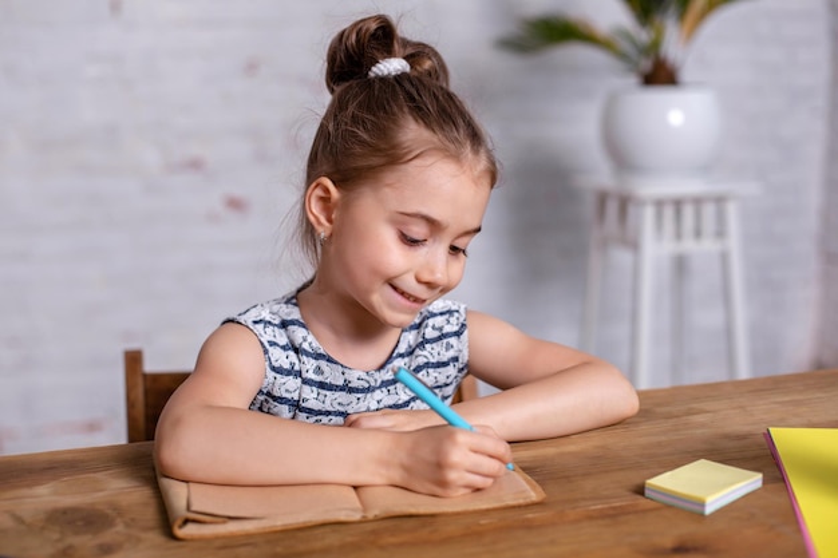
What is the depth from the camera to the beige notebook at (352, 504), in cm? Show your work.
Edges: (164, 506), (544, 496)
Real size parallel to the image plane ~ 31.7 cm
Size in pixels = sqrt((544 - 164)**2 + (506 - 496)**2) = 380 px
Focal length ~ 960 px
Distance from the camera = focal length * real size / size in pixels = 960 * 31.7 / 380 = 80.1 cm
